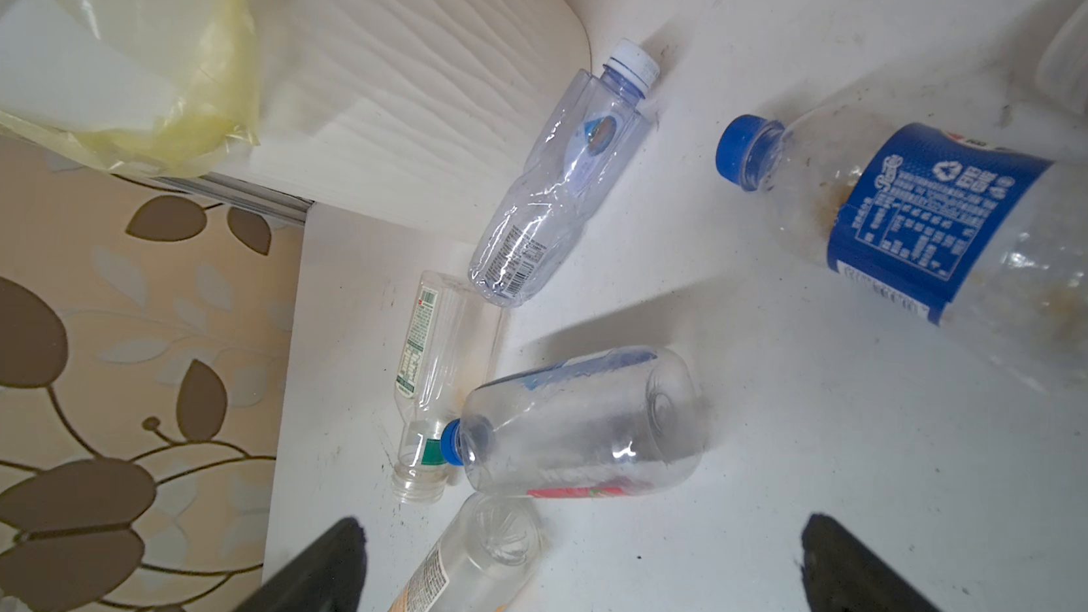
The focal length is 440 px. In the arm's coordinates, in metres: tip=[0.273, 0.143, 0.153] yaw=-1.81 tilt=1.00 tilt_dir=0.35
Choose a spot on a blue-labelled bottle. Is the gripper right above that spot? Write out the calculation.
Blue-labelled bottle: pixel (947, 229)
Where the gripper would land: (792, 495)
Gap right in the image ≈ 0.073 m
Gap up in the image ≈ 0.080 m
Image right, in the arm's axes = (cos(yaw), sin(yaw)) = (cos(-1.81), sin(-1.81)) = (-0.237, -0.972)
Image up, in the arm's axes = (-sin(yaw), cos(yaw)) = (0.972, -0.237)
Move = gap right · image right + gap up · image up = 0.073 · (-0.237, -0.972) + 0.080 · (0.972, -0.237) = (0.060, -0.090) m
Target = tip + move = (0.273, 0.143) + (0.060, -0.090) = (0.333, 0.053) m
Distance to move = √(0.060² + (-0.090)²) = 0.108 m
Lined up (within 0.02 m)? 0.108 ≥ 0.02, so no
